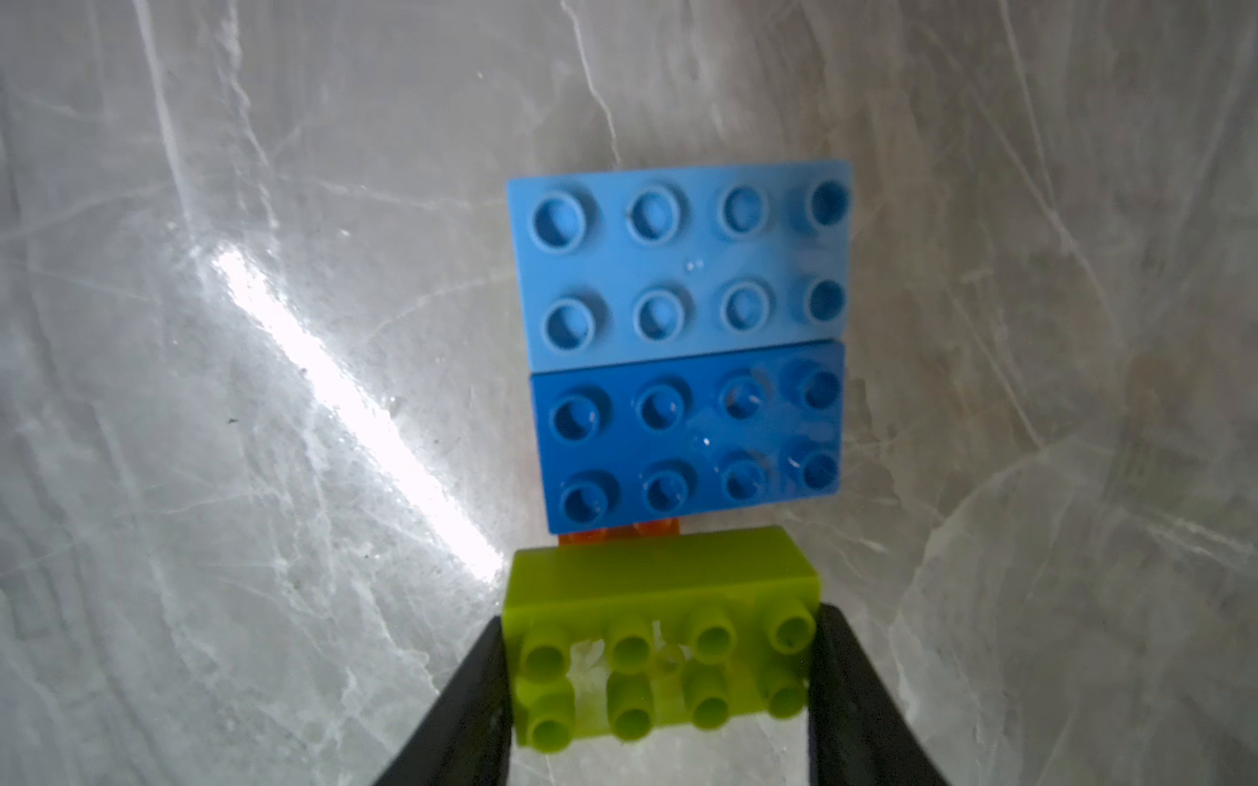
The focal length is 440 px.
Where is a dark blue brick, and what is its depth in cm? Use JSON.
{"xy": [686, 435], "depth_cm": 8.7}
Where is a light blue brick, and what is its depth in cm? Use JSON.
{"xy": [680, 259], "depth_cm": 8.0}
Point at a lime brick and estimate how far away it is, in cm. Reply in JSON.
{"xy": [660, 578], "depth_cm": 8.6}
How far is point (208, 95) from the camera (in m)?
0.097
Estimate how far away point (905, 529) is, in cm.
14.9
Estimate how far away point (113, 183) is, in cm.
9.8
